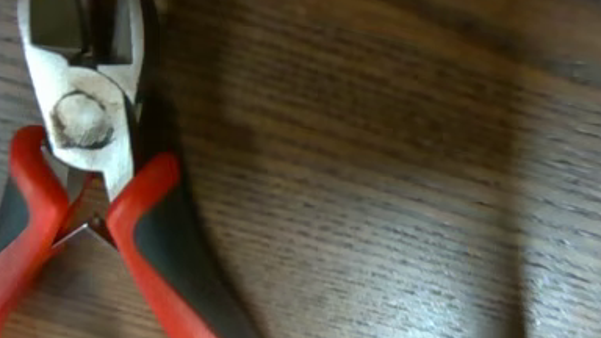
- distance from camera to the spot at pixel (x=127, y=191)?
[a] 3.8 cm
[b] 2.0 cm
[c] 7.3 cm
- c
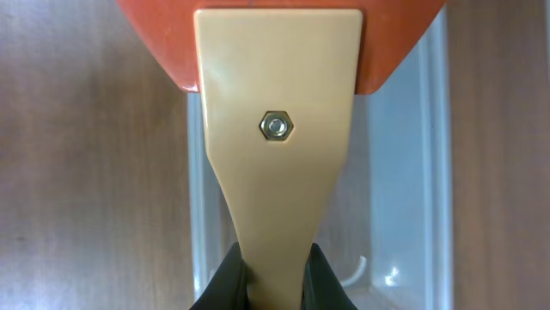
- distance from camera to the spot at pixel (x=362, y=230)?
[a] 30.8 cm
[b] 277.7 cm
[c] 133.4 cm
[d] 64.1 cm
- a
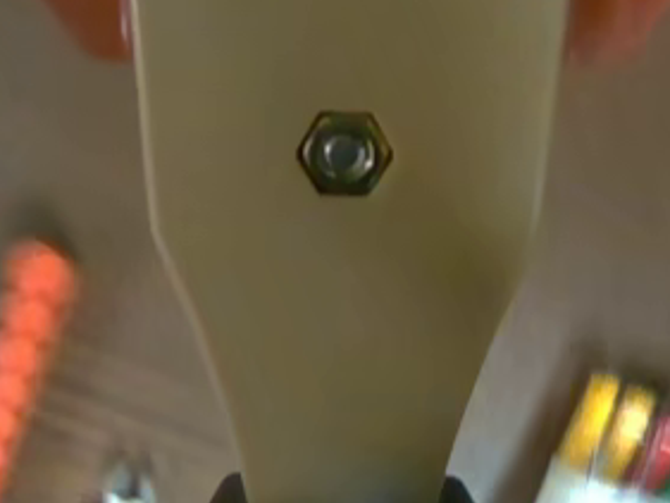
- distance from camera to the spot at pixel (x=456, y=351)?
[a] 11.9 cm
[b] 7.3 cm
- b
